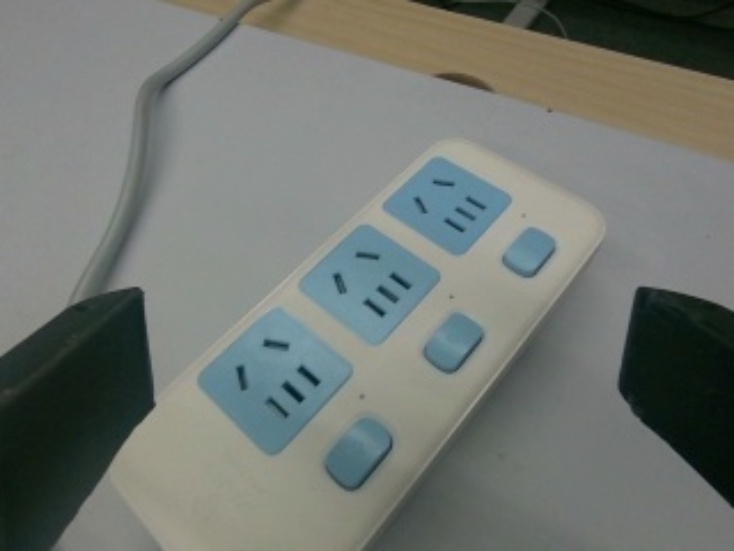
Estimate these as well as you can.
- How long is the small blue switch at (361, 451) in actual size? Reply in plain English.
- The estimated length of the small blue switch at (361, 451) is 1.9 cm.
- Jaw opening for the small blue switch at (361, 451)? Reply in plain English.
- The width of the small blue switch at (361, 451) is 1.1 cm.
